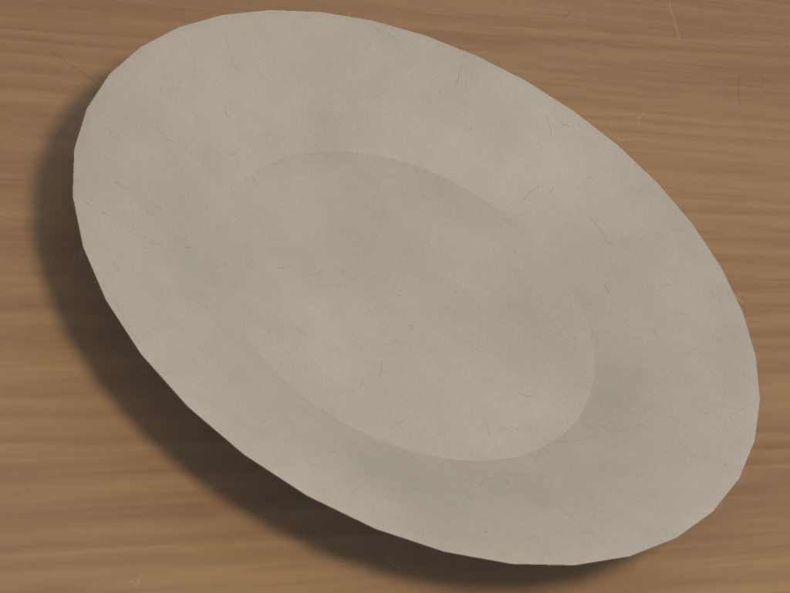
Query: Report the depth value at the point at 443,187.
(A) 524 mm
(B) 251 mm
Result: A
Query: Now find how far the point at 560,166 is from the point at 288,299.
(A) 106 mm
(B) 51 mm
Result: A
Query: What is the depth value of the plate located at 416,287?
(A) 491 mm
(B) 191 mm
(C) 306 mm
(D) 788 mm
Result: A
